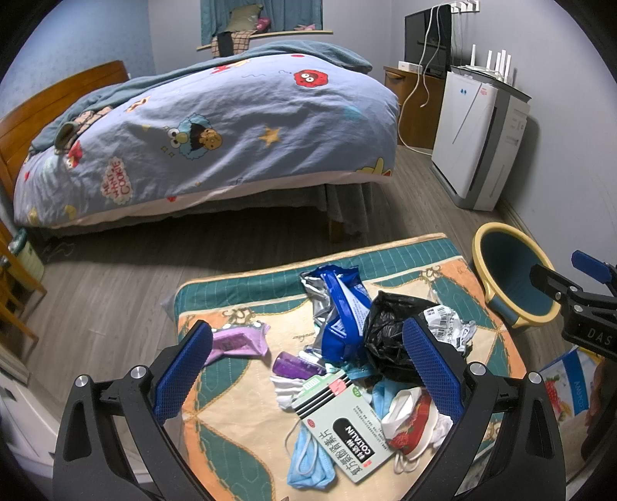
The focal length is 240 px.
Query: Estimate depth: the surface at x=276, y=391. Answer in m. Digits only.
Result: 0.243
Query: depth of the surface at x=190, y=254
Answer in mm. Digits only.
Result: 732
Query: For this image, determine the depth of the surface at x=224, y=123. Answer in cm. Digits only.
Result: 46.5
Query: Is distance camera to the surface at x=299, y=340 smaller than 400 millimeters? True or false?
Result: True.
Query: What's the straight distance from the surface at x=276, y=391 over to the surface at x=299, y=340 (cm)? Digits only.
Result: 8.3
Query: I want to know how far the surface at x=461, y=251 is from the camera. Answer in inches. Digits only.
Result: 28.0
